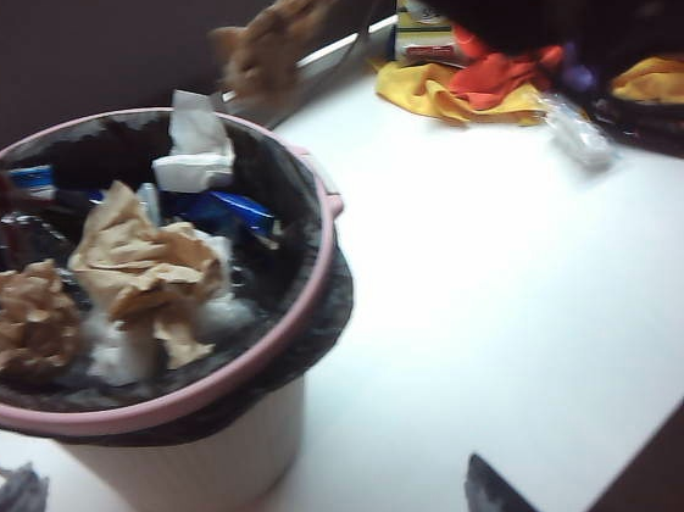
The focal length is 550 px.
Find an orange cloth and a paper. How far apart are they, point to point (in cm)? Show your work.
Orange cloth: pixel (490, 79), depth ~ 80.9 cm
Paper: pixel (32, 335), depth ~ 28.0 cm
Offset across the image ~ 50.7 cm
Depth offset = 80.9 - 28.0 = 52.9 cm
Straight-line distance = sqrt(offset across the image**2 + depth offset**2) = sqrt(50.7**2 + 52.9**2) = 73.3 cm
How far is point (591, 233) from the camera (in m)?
0.657
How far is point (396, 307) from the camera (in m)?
0.605
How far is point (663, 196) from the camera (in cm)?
68.8
